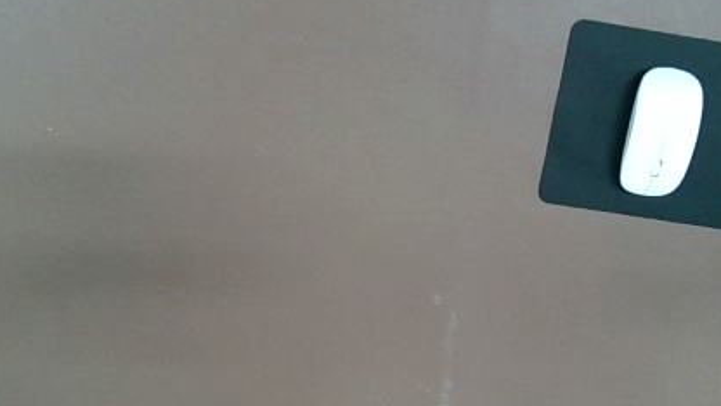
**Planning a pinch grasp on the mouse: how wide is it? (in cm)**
Roughly 5.8 cm.

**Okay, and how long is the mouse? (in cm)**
It measures roughly 10.9 cm.

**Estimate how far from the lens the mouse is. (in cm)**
The depth is 56.6 cm.

